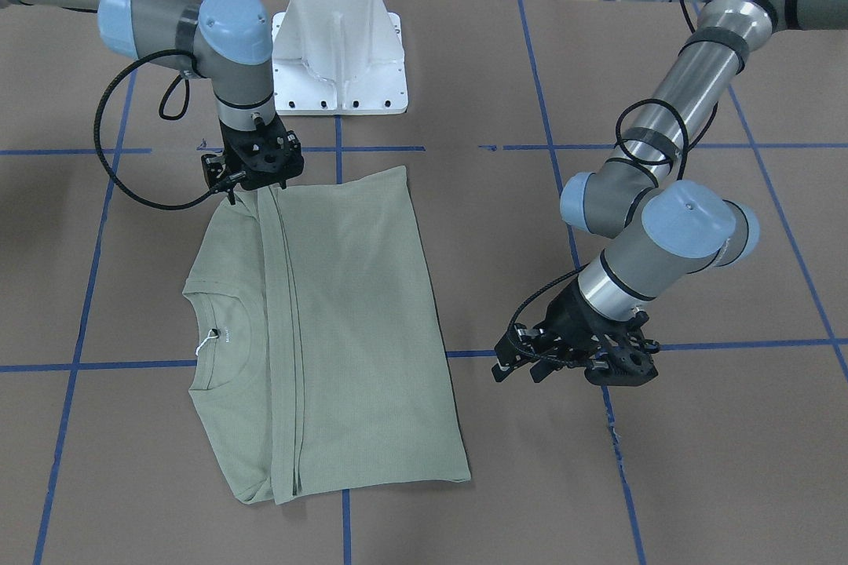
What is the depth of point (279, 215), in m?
0.92
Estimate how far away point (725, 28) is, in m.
0.70
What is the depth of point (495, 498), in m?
0.76
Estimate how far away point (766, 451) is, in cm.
80.6
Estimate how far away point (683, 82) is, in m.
0.70
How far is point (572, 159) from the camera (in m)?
1.02
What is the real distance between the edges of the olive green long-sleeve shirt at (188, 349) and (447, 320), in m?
0.40
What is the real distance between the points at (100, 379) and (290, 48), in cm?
67.8
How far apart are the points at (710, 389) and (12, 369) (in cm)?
106.1
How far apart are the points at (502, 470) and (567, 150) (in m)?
0.60
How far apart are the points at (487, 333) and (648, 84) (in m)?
0.67
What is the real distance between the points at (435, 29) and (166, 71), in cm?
55.1
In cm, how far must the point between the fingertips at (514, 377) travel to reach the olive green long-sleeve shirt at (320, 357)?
28.7
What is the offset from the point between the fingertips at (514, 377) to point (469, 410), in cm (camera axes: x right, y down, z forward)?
-5.2, 6.0, 6.5
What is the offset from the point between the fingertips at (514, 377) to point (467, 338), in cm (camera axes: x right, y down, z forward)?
-4.6, -4.2, 11.1
